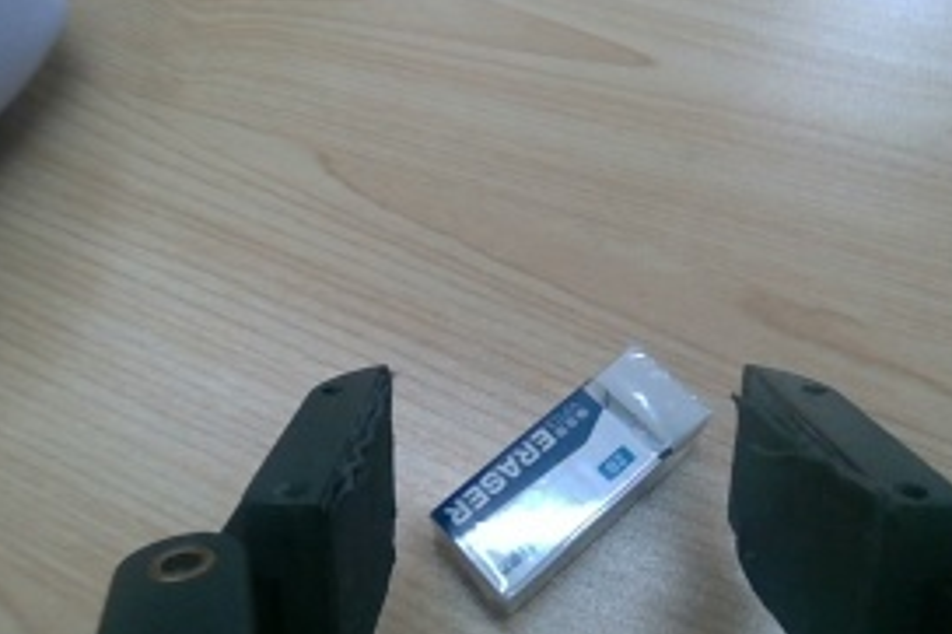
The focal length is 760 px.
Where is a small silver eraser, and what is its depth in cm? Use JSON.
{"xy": [558, 485], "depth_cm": 11.2}
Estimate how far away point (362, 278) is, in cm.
14.5
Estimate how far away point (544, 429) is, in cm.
11.7
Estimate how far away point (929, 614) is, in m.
0.068
